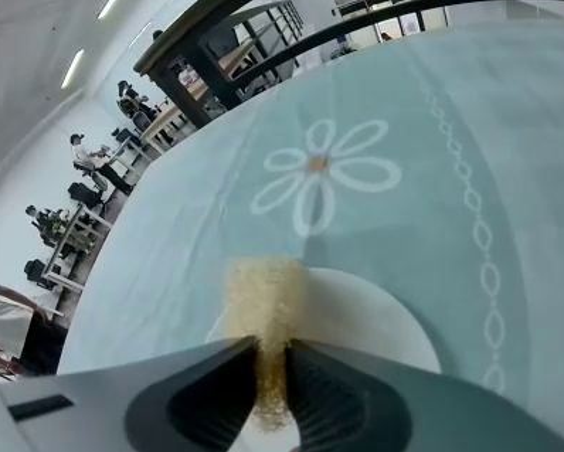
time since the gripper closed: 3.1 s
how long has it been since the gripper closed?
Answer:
it's been 3.1 s since the gripper closed.
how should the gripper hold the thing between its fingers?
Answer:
keep a gentle but steady grip, since it looks soft and could get squashed or slip out.
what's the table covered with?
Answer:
it's covered with a pale blue-green cloth that has a white flower and a chain-like pattern on it.
Depth estimate for point (396, 170), please. In meters, please. Answer in JSON.
Answer:
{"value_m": 0.160}
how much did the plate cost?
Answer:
can't tell from the photo
